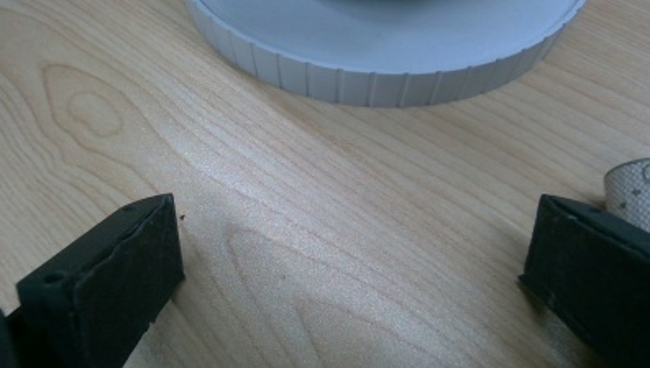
is pixel (191, 243) more distant from the lens than pixel (529, 4)
(A) No
(B) Yes
Answer: A
Camera distance of pixel (94, 211)?
(A) 17.7 centimeters
(B) 10.3 centimeters
Answer: B
How far do you reckon pixel (529, 4) is from pixel (503, 201)?
(A) 38.8 centimeters
(B) 7.2 centimeters
(C) 12.7 centimeters
(D) 22.2 centimeters
Answer: B
Pixel (94, 211) is how far from pixel (225, 117)?
(A) 4.8 centimeters
(B) 20.5 centimeters
(C) 9.9 centimeters
Answer: A
Give the depth of pixel (140, 155) relative to the camera.
(A) 11.1 centimeters
(B) 6.2 centimeters
Answer: A
Is it more than 6 centimeters from the camera to pixel (225, 117)?
(A) No
(B) Yes
Answer: B
Can you tell how far pixel (503, 201) is from the camera?
(A) 5.5 centimeters
(B) 10.4 centimeters
Answer: B
